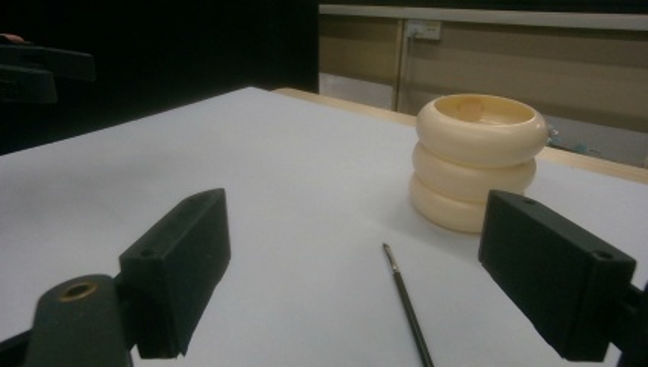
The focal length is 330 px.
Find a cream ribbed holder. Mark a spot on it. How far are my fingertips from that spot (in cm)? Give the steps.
Where the fingertips would meet: at (349, 202), depth ≈ 11.2 cm
Cream ribbed holder: at (482, 133), depth ≈ 24.5 cm
Forward = object depth - fingertip depth = 24.5 - 11.2 = 13.3 cm
Right of the fingertips ≈ 10.8 cm
Down from the fingertips ≈ -4.3 cm
Distance = sqrt(forward^2 + right^2 + down^2) = sqrt(13.3^2 + 10.8^2 + (-4.3)^2) = 17.7 cm
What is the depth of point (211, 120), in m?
0.549
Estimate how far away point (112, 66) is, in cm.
88.7
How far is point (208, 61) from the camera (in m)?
1.109
